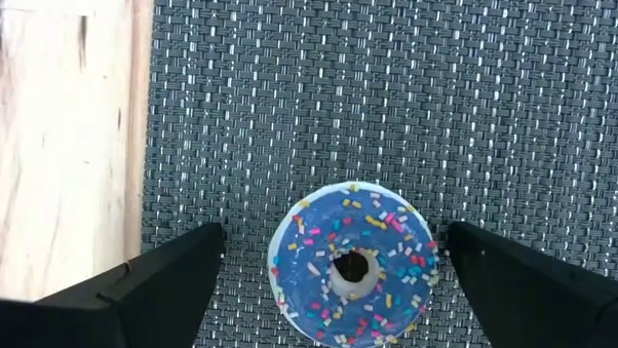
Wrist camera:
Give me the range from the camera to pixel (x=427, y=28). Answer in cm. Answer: The camera is 9.9 cm from pixel (x=427, y=28).
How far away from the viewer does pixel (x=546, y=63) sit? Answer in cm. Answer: Estimated at 10.0 cm.
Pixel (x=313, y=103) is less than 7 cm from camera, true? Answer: No
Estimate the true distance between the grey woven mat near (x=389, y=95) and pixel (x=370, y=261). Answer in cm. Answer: Looks like 4.8 cm.
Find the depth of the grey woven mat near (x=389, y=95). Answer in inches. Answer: Somewhere near 3.9 in.
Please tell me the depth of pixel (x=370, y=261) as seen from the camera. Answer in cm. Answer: 9.1 cm from the camera.
